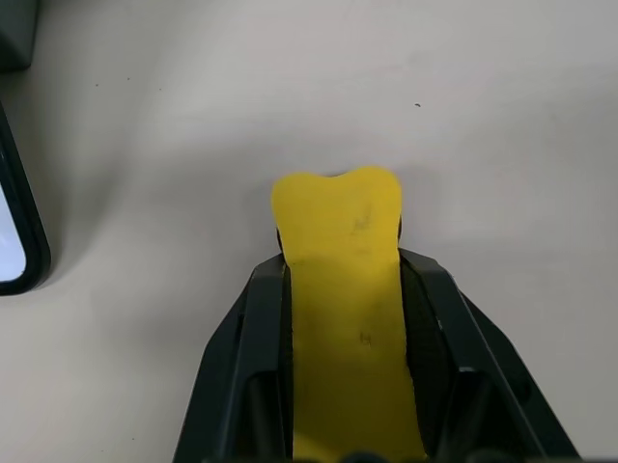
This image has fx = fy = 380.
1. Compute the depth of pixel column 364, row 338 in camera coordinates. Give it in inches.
Looks like 3.3 in.
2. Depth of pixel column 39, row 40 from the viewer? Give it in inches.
Approximately 4.6 in.
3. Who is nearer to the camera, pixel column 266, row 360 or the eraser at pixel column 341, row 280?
Pretty sure it's pixel column 266, row 360.
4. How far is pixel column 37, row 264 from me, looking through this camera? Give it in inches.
That's 3.8 in.
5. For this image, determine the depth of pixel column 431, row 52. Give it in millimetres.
Close to 118 mm.
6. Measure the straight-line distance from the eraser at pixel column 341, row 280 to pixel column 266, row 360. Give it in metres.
Approximately 0.031 m.
